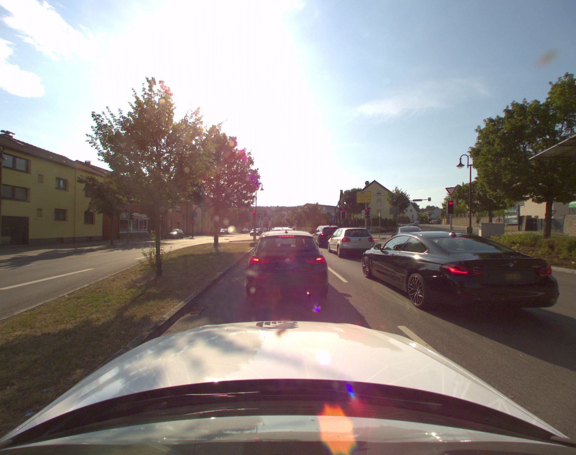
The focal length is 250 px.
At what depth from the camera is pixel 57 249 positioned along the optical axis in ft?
58.8

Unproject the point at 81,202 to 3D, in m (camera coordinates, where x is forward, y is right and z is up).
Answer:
(23.87, -20.43, 2.42)

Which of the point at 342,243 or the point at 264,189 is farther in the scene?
the point at 264,189

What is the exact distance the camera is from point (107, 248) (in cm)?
2018

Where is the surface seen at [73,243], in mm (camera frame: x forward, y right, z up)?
(22520, -20040, -1505)

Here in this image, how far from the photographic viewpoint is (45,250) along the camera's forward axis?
661 inches

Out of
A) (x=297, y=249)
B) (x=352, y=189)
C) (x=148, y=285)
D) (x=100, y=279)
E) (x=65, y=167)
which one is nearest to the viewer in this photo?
(x=297, y=249)

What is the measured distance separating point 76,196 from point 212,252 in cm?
1900

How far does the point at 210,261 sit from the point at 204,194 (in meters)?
7.68

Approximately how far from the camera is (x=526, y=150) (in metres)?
14.7

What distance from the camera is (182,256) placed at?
12566mm

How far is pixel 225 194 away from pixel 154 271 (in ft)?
31.6

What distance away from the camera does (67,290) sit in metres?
5.92

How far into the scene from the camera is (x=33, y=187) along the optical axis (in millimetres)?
18870

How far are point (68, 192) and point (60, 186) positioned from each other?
30.1 inches

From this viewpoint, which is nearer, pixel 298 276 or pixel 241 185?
pixel 298 276

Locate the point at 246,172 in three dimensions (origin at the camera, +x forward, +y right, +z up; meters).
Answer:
(17.96, -3.04, 3.89)

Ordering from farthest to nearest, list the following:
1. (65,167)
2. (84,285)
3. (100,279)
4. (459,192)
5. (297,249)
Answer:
(459,192) → (65,167) → (100,279) → (84,285) → (297,249)

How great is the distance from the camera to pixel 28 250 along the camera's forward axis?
16465mm

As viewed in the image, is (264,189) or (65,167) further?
(264,189)

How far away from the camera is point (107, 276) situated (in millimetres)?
7845

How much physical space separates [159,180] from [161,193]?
2.33 feet

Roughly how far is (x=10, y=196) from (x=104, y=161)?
1988cm
